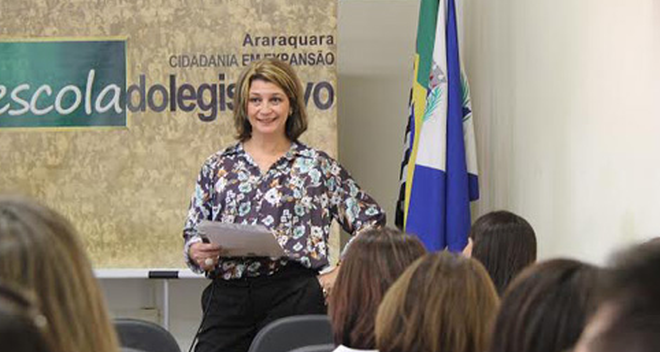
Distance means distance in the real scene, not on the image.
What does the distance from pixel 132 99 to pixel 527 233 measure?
302 centimetres

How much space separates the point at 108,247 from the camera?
5518mm

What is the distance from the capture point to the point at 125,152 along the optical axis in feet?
18.0

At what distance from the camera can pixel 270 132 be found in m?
4.00

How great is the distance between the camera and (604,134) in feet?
11.1

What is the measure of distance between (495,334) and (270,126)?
264 centimetres

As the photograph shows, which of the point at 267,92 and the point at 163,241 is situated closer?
the point at 267,92

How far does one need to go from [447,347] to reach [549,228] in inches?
93.6

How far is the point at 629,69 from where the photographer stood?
3.16 metres

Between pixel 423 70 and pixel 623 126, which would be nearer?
pixel 623 126

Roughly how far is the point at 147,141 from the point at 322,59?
3.19 ft

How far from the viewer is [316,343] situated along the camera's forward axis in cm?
318

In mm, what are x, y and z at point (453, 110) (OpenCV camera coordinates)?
(566, -300, 5011)

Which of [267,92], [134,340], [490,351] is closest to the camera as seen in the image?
[490,351]

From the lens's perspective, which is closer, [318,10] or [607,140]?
[607,140]

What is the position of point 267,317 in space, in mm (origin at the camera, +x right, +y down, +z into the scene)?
(-218, 494, 3825)

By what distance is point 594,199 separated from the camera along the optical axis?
3506mm

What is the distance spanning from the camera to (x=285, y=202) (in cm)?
391

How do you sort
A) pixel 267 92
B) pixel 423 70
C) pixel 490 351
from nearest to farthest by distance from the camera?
pixel 490 351 → pixel 267 92 → pixel 423 70

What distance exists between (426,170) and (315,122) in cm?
70

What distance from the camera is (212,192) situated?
3.98 meters

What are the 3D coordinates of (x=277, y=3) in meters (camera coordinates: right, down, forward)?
(-0.26, -0.85, 5.41)

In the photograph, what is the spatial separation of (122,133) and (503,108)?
189 cm
